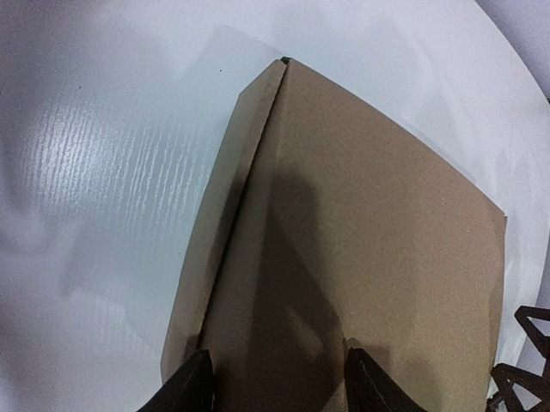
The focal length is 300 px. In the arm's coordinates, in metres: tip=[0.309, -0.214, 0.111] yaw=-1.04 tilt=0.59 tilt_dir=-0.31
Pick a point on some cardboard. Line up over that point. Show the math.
Cardboard: pixel (362, 244)
Where the gripper would land: (274, 363)
Gap right in the picture ≈ 0.045 m
Gap up in the picture ≈ 0.036 m
Picture right, in the arm's axes = (cos(yaw), sin(yaw)) = (cos(-1.04), sin(-1.04)) = (0.506, -0.862)
Picture up, in the arm's axes = (-sin(yaw), cos(yaw)) = (0.862, 0.506)
Move = gap right × picture right + gap up × picture up = 0.045 × (0.506, -0.862) + 0.036 × (0.862, 0.506) = (0.054, -0.021) m
Target = tip + move = (0.309, -0.214) + (0.054, -0.021) = (0.363, -0.235) m
Distance to move = √(0.054² + (-0.021)²) = 0.058 m
Lined up before the move (within 0.02 m)? 0.058 ≥ 0.02, so no
